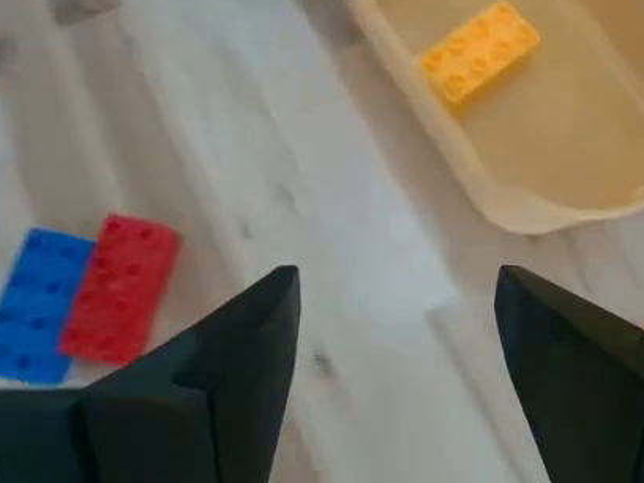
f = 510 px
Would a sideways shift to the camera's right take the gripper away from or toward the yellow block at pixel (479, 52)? Toward.
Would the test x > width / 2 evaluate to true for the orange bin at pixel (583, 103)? Yes.
